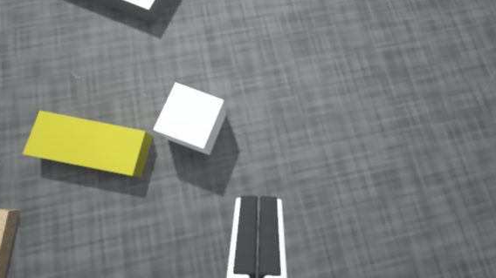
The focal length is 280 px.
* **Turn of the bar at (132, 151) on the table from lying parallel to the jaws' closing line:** 9 degrees
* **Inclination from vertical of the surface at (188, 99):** 90 degrees
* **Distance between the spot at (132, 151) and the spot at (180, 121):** 4.1 centimetres
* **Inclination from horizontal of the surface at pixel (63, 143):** 0 degrees
